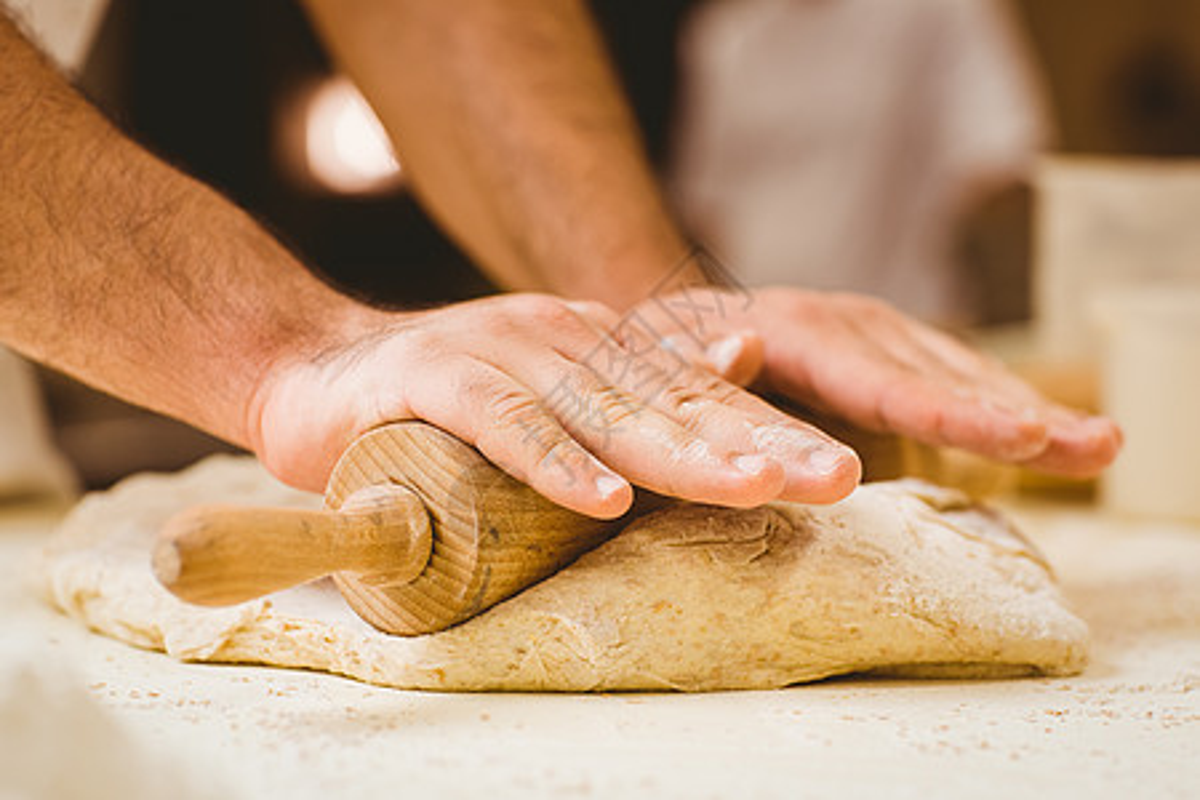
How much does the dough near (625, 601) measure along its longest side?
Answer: 0.325 m
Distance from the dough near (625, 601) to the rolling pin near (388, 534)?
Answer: 0.080 m
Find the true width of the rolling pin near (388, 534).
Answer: 0.061 m
